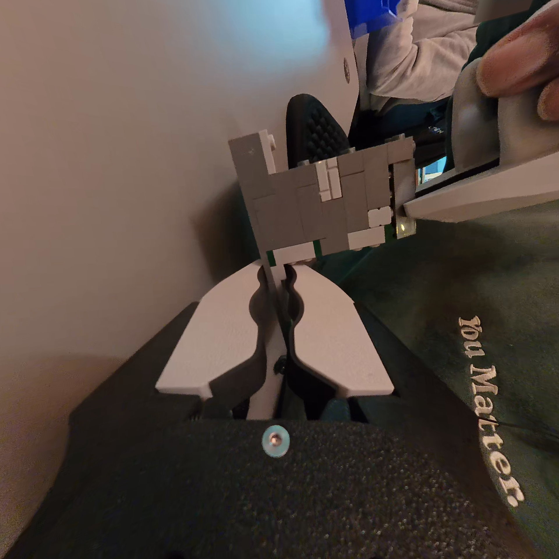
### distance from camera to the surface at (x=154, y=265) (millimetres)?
123

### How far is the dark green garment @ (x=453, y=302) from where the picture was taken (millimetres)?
202

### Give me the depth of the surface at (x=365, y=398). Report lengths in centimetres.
6.2

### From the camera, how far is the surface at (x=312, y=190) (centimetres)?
10.1

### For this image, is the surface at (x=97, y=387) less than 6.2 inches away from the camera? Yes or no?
Yes.

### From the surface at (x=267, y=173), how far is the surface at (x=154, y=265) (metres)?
0.075

